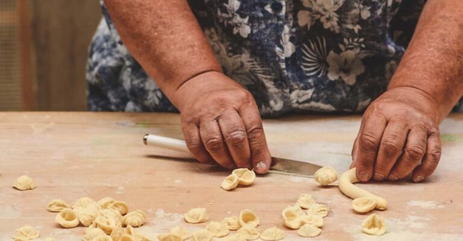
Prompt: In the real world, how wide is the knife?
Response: 18 millimetres.

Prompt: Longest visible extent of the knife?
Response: 213 millimetres.

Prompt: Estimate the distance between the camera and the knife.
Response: 1151 millimetres.

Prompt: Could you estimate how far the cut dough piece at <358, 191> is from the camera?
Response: 1055 millimetres.

